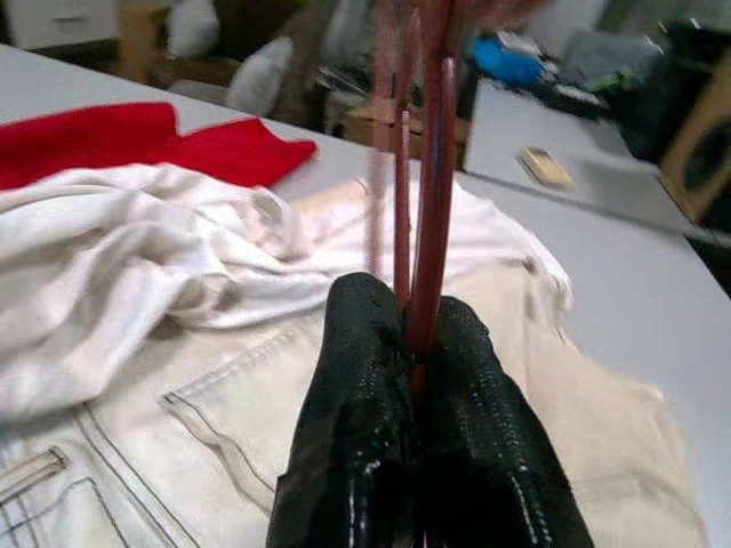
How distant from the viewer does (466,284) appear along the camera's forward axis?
342mm

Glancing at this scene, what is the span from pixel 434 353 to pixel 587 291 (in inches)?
16.63

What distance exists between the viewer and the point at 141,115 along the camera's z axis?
18.51 inches

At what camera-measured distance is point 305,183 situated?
529 mm

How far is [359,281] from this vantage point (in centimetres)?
8.1

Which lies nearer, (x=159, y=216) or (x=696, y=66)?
(x=159, y=216)

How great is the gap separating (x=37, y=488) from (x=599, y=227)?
23.32 inches

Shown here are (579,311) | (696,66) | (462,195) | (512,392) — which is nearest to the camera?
(512,392)

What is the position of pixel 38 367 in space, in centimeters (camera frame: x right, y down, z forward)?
(-15.2, 4.5, 21.9)

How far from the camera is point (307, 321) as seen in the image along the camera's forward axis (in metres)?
0.30

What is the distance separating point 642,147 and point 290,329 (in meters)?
0.85

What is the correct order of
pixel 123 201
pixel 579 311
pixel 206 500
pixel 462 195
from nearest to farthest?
pixel 206 500 → pixel 123 201 → pixel 579 311 → pixel 462 195

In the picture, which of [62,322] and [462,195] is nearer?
[62,322]

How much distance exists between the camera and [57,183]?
0.871 feet

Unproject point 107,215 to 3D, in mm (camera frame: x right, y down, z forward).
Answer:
(-138, -30, 251)

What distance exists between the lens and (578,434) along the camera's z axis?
0.806 feet

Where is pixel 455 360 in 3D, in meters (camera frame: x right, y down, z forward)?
(0.014, 0.013, 0.068)

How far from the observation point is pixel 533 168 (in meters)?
0.70

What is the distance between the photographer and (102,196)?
0.874ft

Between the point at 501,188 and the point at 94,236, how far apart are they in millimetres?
509

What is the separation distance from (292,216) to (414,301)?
0.896 ft

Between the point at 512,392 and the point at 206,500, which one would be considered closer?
the point at 512,392

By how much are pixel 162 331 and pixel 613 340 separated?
0.35 m
